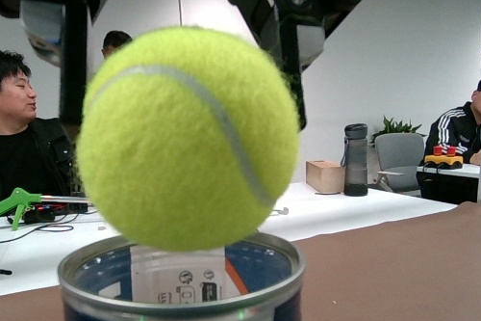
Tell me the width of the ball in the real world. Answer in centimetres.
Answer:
Approximately 5.2 centimetres
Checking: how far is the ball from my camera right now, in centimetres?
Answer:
Approximately 7.8 centimetres
